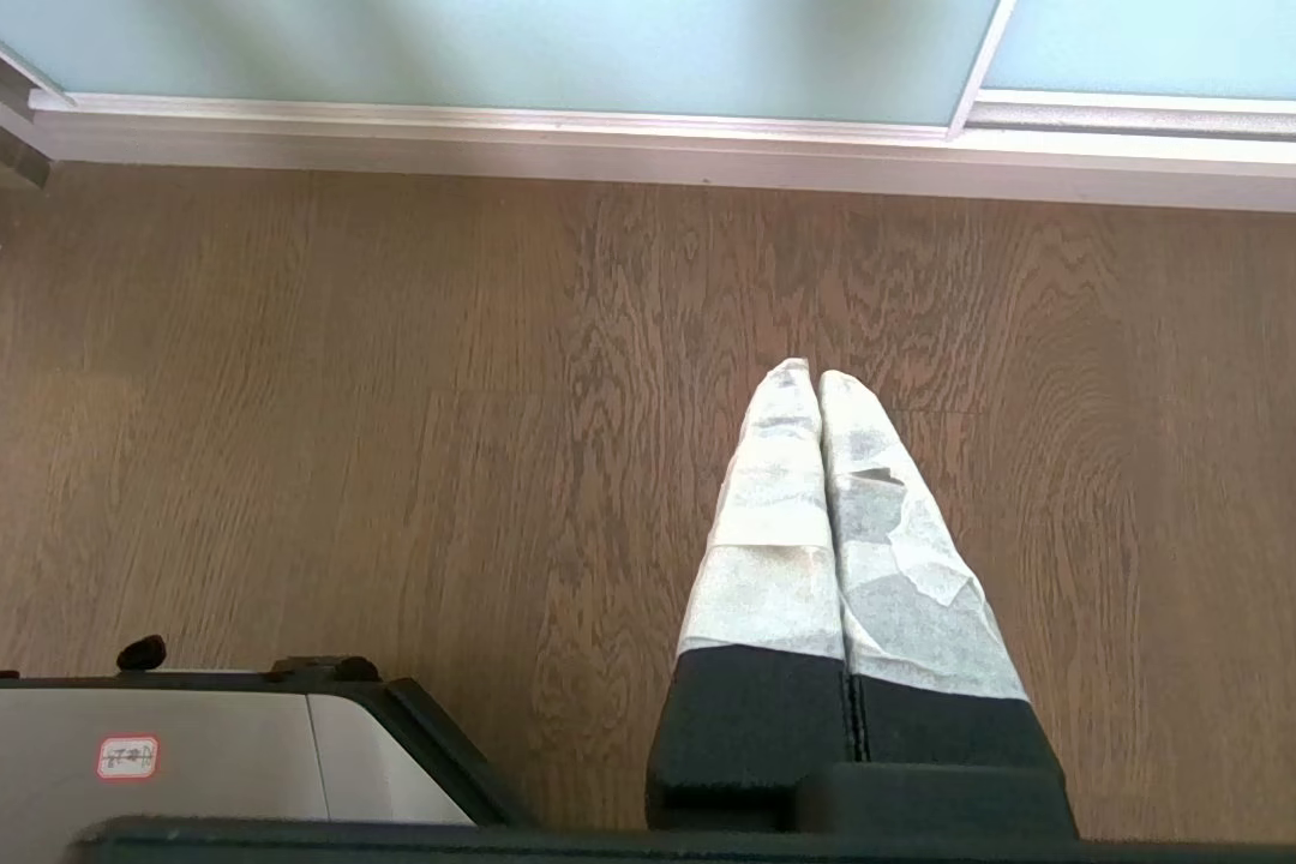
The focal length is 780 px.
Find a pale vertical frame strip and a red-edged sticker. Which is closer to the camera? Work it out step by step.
Pale vertical frame strip: at (969, 103), depth ≈ 64.5 cm
Red-edged sticker: at (126, 754), depth ≈ 41.1 cm
Compare the depths: 41.1 < 64.5
Closer: red-edged sticker
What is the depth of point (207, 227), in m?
0.761
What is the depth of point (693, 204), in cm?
76.8
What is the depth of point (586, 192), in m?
0.770
